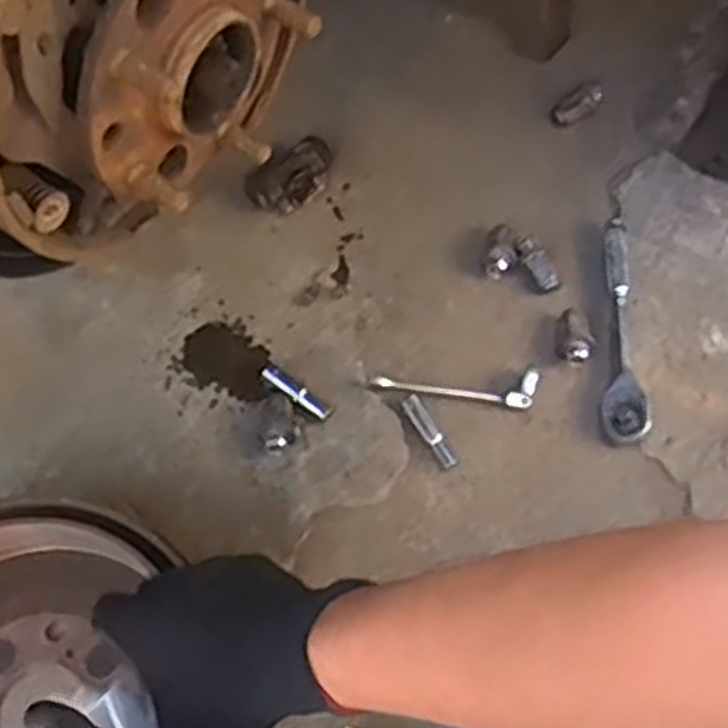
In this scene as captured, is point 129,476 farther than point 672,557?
Yes

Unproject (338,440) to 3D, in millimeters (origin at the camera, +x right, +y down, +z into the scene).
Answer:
(-20, 59, 739)

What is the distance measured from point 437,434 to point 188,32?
0.396 metres

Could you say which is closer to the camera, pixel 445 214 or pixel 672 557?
pixel 672 557

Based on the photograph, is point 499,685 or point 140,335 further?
point 140,335

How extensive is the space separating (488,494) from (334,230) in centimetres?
27.3

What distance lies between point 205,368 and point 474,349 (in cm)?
21.9

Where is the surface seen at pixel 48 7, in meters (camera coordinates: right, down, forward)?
(-0.123, -0.139, 0.374)

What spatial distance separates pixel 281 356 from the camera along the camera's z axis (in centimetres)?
78.1

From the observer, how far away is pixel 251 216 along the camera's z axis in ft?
2.816

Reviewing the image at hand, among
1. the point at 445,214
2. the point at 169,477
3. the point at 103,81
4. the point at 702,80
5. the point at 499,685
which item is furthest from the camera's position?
the point at 702,80

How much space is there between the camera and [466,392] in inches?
29.36

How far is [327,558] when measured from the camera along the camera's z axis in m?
0.706

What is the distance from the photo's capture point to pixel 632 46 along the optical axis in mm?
953

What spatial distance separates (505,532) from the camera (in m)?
0.725

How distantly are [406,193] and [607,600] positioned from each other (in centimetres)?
59.1

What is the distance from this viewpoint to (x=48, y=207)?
0.438 m

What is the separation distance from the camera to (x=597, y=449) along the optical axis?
0.743m

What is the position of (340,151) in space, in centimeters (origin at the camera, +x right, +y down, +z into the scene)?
(-2.1, -19.6, 89.0)

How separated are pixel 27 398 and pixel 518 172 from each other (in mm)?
465

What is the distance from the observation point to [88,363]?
0.777 meters

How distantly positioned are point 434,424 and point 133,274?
291 millimetres

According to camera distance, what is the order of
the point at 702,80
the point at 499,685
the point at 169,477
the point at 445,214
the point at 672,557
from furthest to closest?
1. the point at 702,80
2. the point at 445,214
3. the point at 169,477
4. the point at 499,685
5. the point at 672,557
